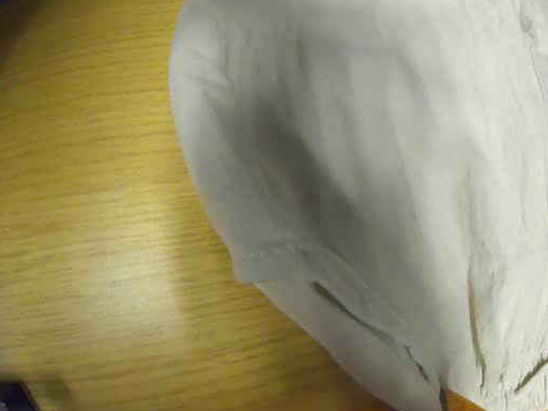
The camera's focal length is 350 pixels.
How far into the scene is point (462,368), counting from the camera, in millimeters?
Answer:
118 mm.
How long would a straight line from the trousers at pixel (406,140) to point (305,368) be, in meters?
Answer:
0.109 m.
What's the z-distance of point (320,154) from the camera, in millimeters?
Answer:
124 mm.
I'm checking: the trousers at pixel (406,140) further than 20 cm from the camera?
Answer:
Nope.
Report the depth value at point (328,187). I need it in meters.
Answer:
0.123 m.
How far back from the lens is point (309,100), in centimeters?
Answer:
12.5 cm.
